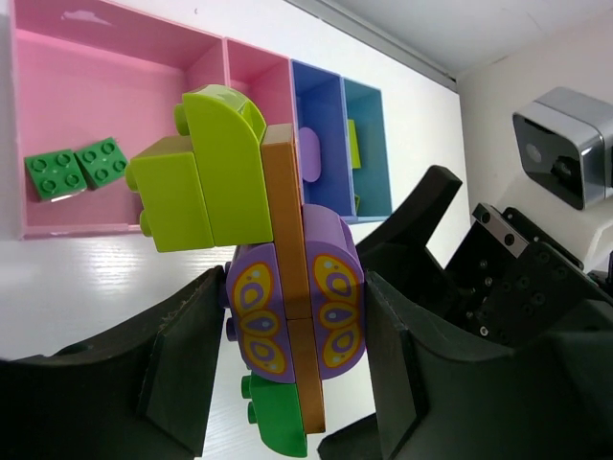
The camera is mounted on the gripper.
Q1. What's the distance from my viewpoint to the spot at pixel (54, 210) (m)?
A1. ~0.290 m

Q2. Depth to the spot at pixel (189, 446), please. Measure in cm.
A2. ~10.0 cm

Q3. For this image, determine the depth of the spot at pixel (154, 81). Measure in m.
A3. ~0.352 m

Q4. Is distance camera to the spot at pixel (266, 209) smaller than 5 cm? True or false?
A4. false

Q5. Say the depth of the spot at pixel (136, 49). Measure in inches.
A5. ~12.9 in

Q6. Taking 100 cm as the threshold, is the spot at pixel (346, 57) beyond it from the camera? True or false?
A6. false

